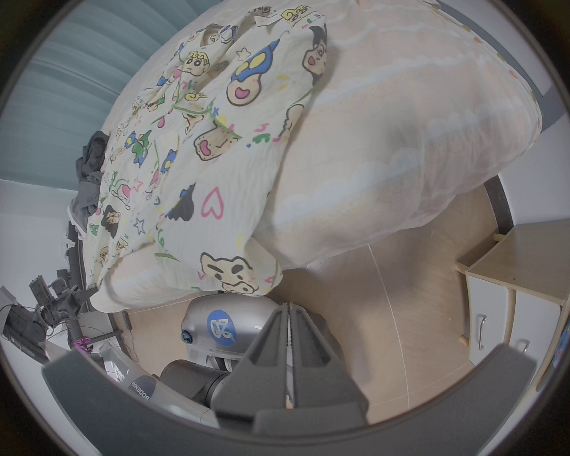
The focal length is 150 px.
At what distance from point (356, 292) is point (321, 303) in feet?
0.411

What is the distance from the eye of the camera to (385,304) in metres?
0.423

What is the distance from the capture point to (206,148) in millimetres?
113

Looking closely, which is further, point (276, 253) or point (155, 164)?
point (155, 164)

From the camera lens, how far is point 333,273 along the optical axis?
0.481 metres

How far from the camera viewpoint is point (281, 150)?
3.88 inches

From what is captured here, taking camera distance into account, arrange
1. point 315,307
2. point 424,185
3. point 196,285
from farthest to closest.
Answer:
point 315,307, point 196,285, point 424,185

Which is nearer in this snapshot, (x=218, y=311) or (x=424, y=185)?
(x=424, y=185)

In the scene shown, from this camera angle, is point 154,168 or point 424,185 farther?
point 154,168

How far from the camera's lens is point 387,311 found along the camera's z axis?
41.7 centimetres

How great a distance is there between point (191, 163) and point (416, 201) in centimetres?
19.5

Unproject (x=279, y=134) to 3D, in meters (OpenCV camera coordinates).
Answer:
(-0.003, -0.065, 0.098)

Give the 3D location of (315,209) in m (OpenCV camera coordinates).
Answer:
(0.021, -0.012, 0.103)

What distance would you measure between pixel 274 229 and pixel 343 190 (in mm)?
55

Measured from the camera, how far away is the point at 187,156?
12.4 centimetres

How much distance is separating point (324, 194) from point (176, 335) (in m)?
1.185

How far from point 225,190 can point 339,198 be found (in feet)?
0.268

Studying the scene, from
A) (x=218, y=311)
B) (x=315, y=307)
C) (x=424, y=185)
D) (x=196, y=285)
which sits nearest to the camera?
(x=424, y=185)

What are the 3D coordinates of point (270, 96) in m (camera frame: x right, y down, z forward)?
(-0.010, -0.092, 0.088)

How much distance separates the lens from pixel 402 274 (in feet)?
1.366

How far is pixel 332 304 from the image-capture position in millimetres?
475

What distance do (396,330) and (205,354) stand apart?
0.619m

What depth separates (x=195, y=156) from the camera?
0.388 feet
